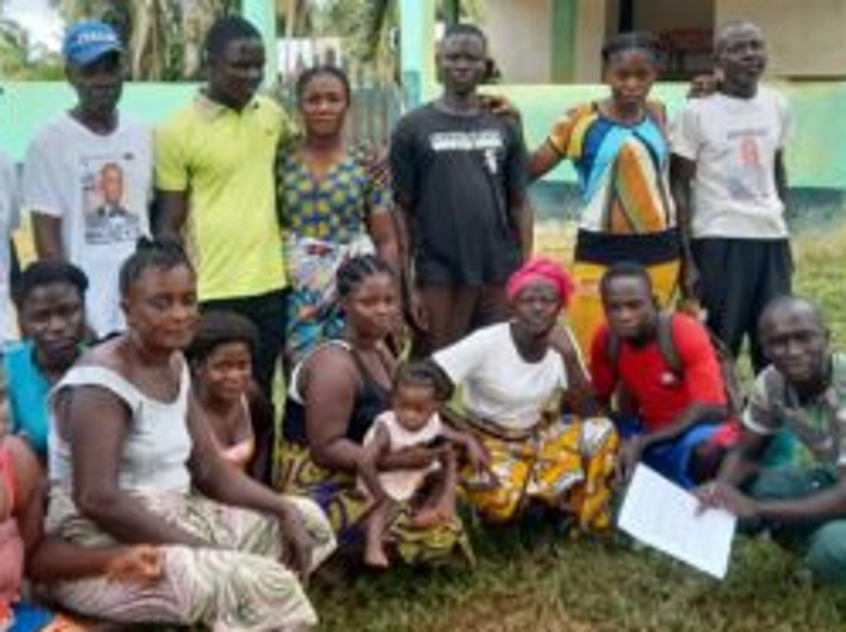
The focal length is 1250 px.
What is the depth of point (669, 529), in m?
3.303
